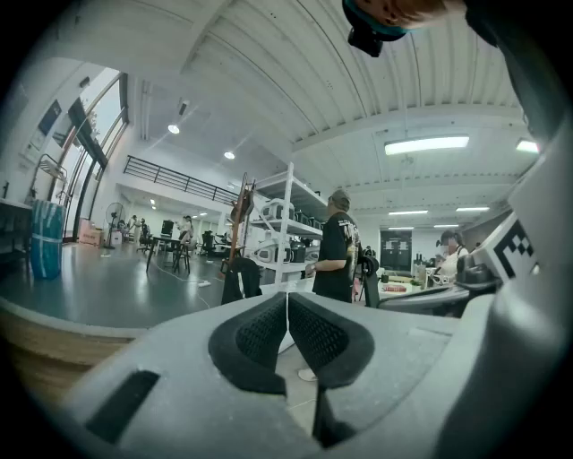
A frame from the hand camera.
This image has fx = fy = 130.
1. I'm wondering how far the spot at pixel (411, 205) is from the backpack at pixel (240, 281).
211.7 in.
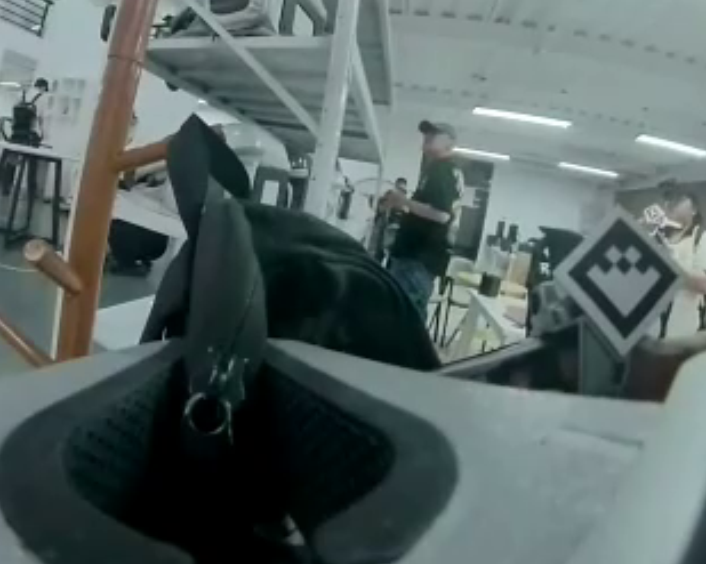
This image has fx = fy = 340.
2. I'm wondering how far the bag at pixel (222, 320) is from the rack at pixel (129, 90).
9.1 in.
